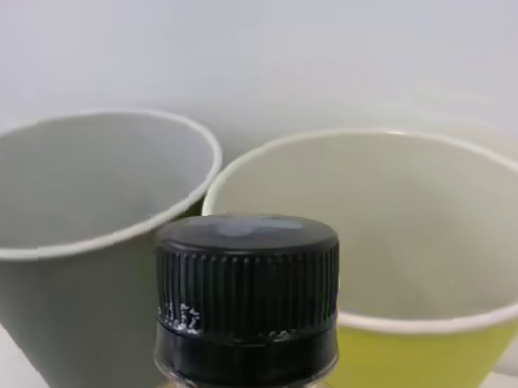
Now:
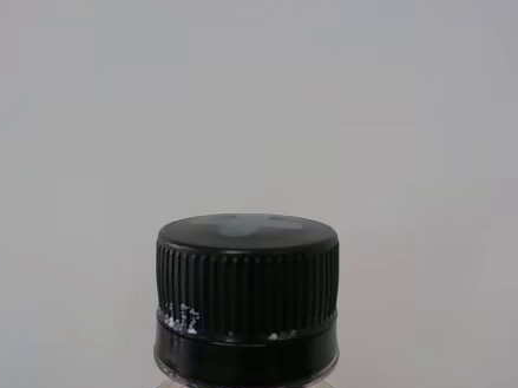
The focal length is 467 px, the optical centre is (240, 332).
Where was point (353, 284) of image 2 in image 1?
out of view
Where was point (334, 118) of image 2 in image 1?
out of view
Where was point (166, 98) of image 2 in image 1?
out of view
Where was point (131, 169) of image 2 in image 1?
out of view
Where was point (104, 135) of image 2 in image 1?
out of view
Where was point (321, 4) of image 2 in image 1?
out of view
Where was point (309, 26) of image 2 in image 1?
out of view
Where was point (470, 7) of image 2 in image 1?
out of view
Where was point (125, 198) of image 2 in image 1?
out of view
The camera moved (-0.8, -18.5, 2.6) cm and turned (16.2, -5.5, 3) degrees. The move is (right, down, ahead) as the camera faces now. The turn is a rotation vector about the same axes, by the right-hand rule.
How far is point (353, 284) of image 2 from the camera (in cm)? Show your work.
Match in image 1: out of view, so can't triangulate
Depth by eye: about 28.6 cm
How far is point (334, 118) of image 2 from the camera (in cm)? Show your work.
Match in image 1: out of view, so can't triangulate
Depth by eye: about 26.0 cm
